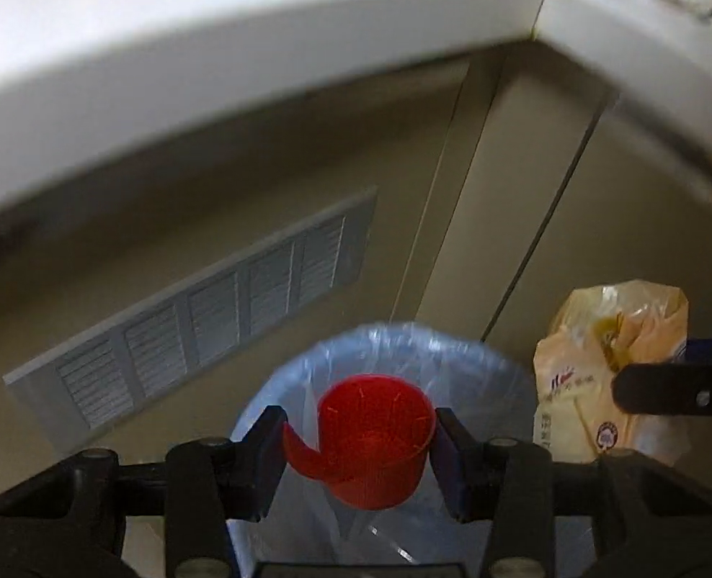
Query: 0.7 metres: is the spot at pixel (189, 345) farther than that from the camera?
Result: no
Query: Report the depth value at the spot at pixel (246, 255). [m] A rough figure will do.
Result: 0.27 metres
Query: How far into the scene is the spot at pixel (131, 457), counting from the camera? [m] A rough figure will do.
Result: 0.31 metres
Query: Give the 3D distance separating the spot at pixel (189, 345) and the spot at pixel (298, 116). [m] A rough figure will do.
Result: 0.14 metres
